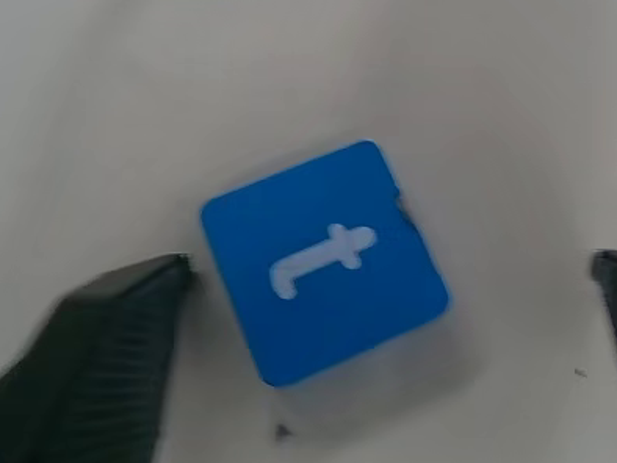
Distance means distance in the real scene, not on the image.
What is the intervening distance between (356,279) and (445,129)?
0.125 ft

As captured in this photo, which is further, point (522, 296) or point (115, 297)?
point (522, 296)

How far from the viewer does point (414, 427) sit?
10.2 centimetres

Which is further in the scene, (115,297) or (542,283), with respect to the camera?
(542,283)

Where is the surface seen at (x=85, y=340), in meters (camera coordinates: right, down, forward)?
(-0.024, 0.012, 0.070)

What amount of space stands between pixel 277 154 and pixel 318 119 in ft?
0.034

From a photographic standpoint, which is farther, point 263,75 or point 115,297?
point 263,75

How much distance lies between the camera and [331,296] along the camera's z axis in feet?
0.324

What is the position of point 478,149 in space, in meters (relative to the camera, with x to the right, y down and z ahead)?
(0.033, -0.016, 0.116)

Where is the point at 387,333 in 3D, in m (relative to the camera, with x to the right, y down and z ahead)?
(0.013, 0.016, 0.097)

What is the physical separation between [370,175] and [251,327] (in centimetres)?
3.2

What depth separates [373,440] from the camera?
10.2cm

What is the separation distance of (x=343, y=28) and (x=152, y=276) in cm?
6.4

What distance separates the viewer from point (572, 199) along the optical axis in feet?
0.366

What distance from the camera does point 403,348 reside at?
10.8 centimetres

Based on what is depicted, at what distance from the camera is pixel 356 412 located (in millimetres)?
104

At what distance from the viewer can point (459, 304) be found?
109 mm

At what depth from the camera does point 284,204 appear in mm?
104

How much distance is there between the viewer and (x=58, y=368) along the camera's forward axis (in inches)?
2.62

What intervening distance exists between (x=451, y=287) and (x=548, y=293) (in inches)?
0.68
